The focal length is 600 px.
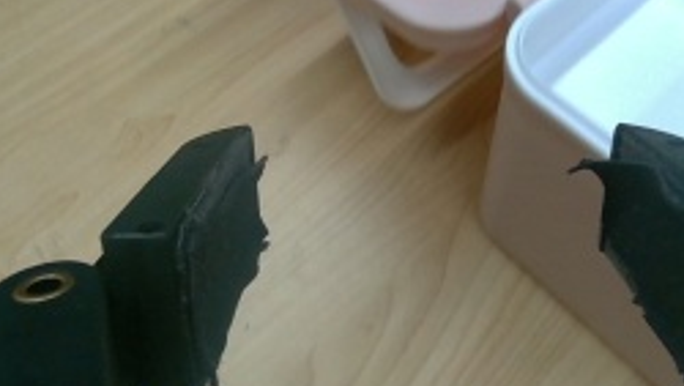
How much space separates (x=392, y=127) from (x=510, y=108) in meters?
0.138

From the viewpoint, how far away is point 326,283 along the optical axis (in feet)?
0.974

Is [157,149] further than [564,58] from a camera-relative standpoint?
Yes

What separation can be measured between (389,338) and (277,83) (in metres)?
0.166

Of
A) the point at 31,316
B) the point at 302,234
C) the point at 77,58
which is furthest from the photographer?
the point at 77,58

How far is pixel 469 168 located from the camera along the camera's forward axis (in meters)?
0.318

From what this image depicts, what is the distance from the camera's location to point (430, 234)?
0.303 metres

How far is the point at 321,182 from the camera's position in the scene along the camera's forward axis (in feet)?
1.060

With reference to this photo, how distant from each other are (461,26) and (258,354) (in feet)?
0.573

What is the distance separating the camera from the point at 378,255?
300 millimetres

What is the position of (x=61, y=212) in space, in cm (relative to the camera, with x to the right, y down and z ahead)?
(-14.9, 1.0, 33.1)

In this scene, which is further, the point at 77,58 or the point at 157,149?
the point at 77,58

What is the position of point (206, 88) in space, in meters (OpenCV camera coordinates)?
(-0.080, -0.062, 0.361)

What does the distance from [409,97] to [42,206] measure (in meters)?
0.205

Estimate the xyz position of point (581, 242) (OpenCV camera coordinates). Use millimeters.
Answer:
(93, 19, 223)

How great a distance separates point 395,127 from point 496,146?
111 mm

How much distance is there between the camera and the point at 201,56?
1.224 feet

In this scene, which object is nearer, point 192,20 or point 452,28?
point 452,28

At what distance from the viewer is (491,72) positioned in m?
0.346

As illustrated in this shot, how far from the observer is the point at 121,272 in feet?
0.256

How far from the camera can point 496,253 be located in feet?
0.964

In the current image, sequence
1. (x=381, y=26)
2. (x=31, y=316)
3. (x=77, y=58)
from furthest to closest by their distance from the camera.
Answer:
(x=77, y=58), (x=381, y=26), (x=31, y=316)

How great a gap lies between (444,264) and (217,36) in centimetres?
20.4
